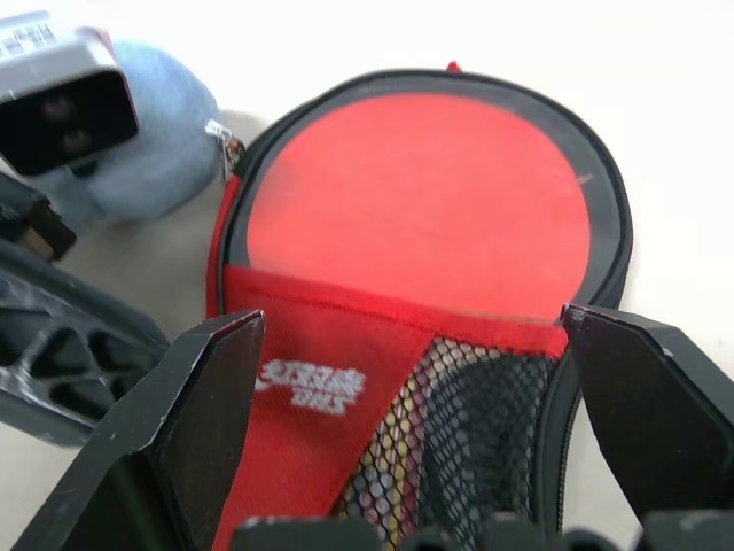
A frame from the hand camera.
pixel (353, 375) vs pixel (383, 258) farther:
Pixel (383, 258).
pixel (535, 389) depth (from camera):
5.0 inches.
spatial distance pixel (535, 389) to pixel (609, 463):
1.7 inches.
farther from lens, pixel (176, 87) or pixel (609, 463):
Pixel (176, 87).
pixel (663, 479) range from camera:
2.7 inches.
pixel (140, 315) camera distance:
3.9 inches.
point-to-point distance pixel (383, 258)–pixel (176, 87):
4.1 inches.
